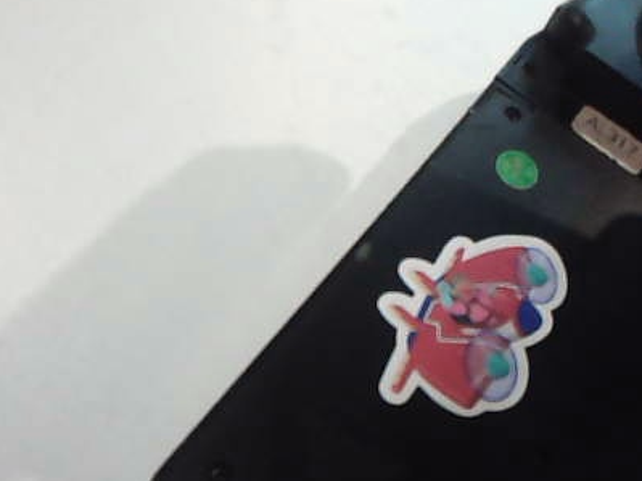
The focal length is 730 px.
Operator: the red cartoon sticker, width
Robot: ~0.033 m
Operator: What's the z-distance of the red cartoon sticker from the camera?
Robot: ~0.141 m
